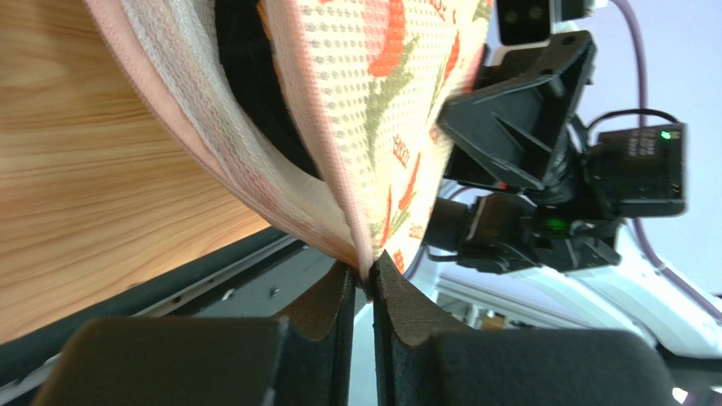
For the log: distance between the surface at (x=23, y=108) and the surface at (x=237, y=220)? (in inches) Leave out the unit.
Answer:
4.0
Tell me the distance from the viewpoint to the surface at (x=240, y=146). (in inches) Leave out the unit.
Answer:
3.6
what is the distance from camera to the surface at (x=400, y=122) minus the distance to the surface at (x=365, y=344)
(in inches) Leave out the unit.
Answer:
-11.9
